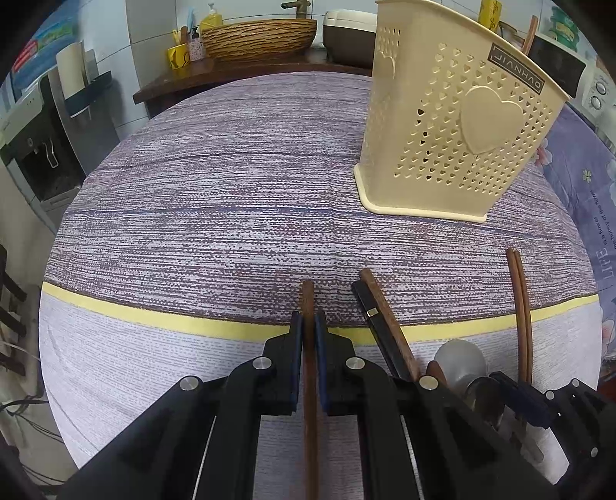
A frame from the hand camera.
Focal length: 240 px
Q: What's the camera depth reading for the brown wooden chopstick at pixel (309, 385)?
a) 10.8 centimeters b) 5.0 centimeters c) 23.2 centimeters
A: a)
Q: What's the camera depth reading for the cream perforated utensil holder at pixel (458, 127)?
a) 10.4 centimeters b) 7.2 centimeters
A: a)
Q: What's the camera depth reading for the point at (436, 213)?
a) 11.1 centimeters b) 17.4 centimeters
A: b)
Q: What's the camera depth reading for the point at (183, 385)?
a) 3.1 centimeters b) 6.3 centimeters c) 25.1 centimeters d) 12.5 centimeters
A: b)
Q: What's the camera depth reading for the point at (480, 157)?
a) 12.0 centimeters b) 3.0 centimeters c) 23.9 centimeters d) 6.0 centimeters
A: a)
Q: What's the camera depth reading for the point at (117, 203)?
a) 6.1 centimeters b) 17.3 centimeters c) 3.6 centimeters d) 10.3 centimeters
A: b)
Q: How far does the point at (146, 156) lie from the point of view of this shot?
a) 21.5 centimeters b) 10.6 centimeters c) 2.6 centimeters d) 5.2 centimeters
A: a)
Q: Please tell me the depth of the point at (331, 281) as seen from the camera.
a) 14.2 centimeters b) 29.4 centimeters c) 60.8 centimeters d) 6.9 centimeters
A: a)
